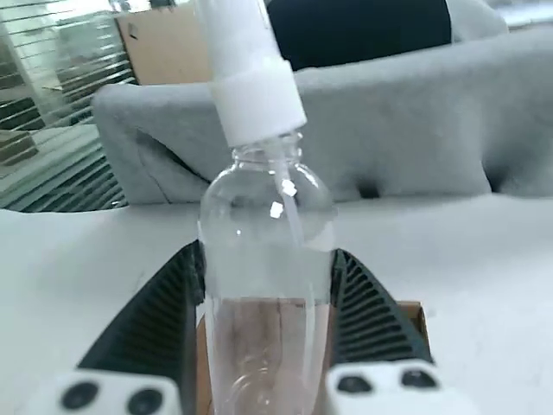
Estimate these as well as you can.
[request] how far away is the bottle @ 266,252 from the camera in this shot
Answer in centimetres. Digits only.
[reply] 12.0
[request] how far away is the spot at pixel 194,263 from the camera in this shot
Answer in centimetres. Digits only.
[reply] 12.4
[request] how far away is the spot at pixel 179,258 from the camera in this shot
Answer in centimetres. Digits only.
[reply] 12.3
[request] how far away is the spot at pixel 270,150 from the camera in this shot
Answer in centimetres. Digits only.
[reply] 11.3
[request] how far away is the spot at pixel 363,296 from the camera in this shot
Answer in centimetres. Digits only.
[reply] 10.8
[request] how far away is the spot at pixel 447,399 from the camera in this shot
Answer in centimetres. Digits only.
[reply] 7.1
